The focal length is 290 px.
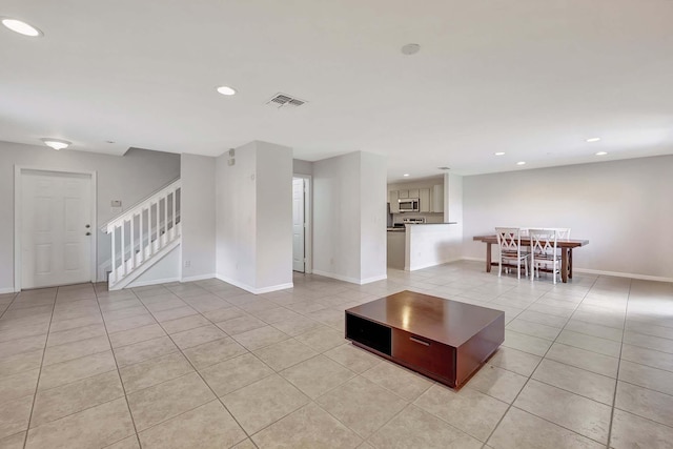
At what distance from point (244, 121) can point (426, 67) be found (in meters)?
2.24

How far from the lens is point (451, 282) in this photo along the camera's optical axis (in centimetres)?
543

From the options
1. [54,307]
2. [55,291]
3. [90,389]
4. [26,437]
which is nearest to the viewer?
[26,437]

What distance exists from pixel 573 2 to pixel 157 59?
2659 mm

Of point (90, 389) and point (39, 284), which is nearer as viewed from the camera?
point (90, 389)

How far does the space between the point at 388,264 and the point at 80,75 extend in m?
6.40

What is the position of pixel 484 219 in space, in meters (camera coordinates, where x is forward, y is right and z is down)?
(8.03, 4.04, -0.14)

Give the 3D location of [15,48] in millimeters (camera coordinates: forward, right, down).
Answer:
(2010, -2196, -1201)

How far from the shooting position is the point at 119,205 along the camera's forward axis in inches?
221

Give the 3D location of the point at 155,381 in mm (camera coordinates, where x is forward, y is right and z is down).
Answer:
(2178, -1344, 1161)

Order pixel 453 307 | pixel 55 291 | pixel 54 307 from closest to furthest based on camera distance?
pixel 453 307 < pixel 54 307 < pixel 55 291

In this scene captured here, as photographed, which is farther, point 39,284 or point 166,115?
point 39,284

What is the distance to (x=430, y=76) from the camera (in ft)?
7.91

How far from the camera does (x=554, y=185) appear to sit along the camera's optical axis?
6.80m

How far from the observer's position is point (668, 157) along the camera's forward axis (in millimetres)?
5500

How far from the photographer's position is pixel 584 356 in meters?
2.56

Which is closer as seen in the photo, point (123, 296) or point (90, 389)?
point (90, 389)

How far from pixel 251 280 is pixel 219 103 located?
267cm

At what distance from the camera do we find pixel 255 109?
319 centimetres

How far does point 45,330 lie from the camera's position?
3115mm

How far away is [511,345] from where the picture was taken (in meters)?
2.79

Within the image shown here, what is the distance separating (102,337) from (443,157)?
576 centimetres

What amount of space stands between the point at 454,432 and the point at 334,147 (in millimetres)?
4163
